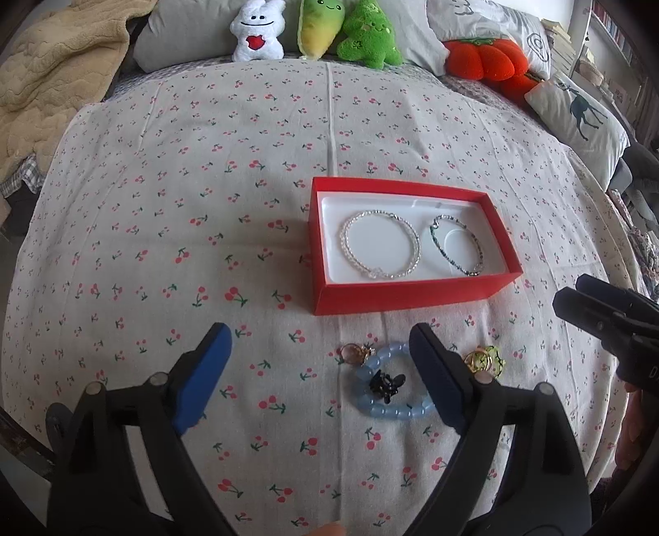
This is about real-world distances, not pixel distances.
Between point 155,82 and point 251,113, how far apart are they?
0.244 meters

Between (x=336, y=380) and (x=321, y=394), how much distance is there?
1.5cm

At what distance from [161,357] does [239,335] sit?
0.068 meters

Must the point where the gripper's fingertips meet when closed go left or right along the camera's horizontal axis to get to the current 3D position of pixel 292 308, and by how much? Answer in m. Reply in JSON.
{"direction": "left", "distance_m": 0.020}

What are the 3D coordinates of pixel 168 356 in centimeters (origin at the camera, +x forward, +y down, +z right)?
(16.0, 7.4, -11.5)

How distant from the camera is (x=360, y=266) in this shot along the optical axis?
0.179 m

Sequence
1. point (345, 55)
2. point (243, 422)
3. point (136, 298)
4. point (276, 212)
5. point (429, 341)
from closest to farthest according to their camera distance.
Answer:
point (429, 341)
point (243, 422)
point (136, 298)
point (276, 212)
point (345, 55)

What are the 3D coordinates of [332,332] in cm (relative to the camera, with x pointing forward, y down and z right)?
(18.7, 5.6, 1.0)

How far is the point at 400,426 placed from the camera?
153mm

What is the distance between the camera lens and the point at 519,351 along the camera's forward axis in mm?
180

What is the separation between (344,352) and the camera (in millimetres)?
180

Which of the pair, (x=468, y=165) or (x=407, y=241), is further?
(x=468, y=165)

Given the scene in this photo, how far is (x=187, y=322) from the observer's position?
0.174 meters

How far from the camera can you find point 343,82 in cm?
33.5

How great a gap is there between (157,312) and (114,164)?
28.1 centimetres

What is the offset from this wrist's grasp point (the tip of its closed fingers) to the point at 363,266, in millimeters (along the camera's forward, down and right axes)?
(47, -30, 32)

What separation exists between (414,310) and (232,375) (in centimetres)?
15.4

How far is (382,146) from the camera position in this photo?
29.3 cm

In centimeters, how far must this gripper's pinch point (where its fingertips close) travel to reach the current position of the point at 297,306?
6.4

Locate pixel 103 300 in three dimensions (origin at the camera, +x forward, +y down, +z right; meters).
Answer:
(0.173, 0.038, -0.202)

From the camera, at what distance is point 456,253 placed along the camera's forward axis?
19.7 centimetres

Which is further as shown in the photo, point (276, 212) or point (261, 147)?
point (261, 147)

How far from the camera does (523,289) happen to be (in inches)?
8.53

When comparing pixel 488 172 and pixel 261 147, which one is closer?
pixel 261 147

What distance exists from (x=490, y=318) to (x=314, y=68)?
0.448m

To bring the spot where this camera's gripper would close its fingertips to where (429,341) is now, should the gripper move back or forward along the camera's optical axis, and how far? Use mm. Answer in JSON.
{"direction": "back", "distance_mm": 38}

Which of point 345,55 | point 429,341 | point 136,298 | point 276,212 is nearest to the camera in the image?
point 429,341
